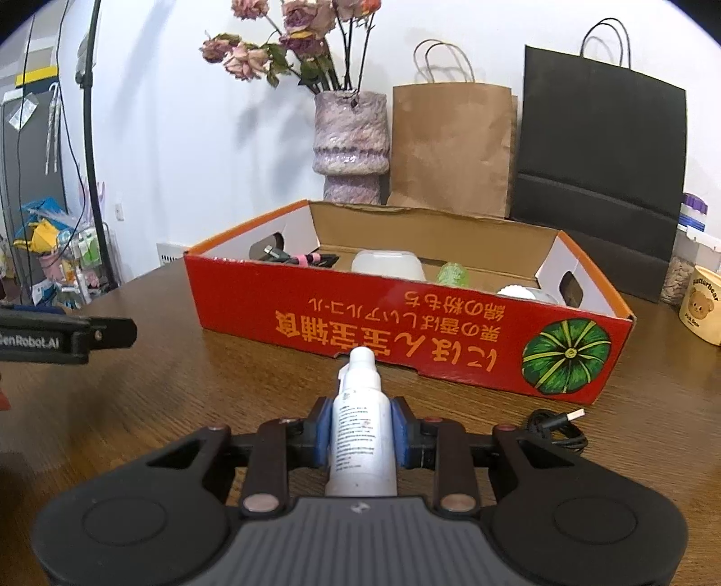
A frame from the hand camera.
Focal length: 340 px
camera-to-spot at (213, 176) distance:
83.4cm
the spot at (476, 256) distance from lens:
39.7cm
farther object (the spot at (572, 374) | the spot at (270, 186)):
the spot at (270, 186)
